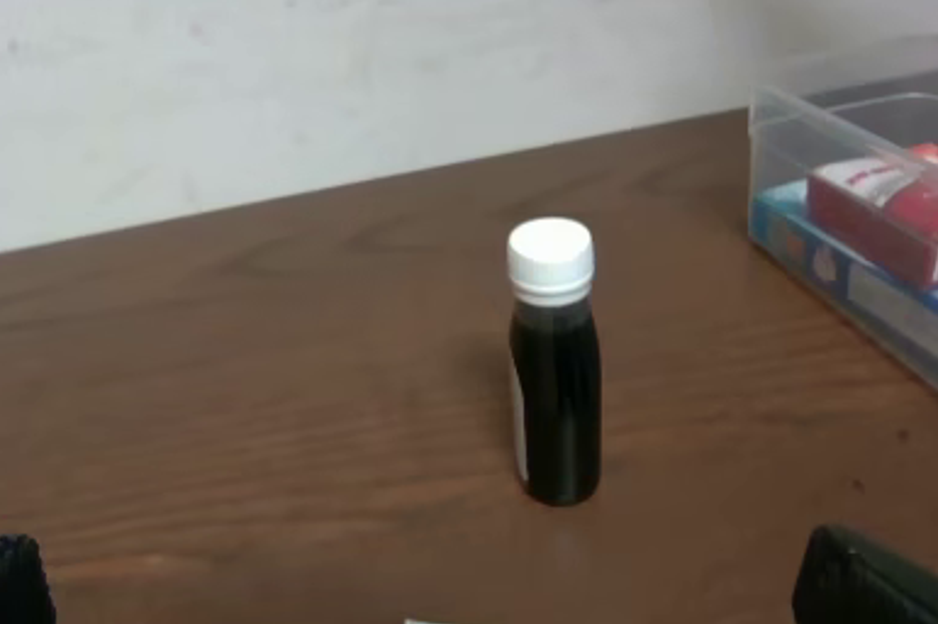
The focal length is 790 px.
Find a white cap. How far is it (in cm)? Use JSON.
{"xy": [551, 242], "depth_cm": 27.7}
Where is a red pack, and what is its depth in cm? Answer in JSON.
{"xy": [936, 242], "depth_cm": 32.6}
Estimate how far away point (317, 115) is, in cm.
59.2
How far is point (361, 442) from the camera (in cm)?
36.9
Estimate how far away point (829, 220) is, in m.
0.40
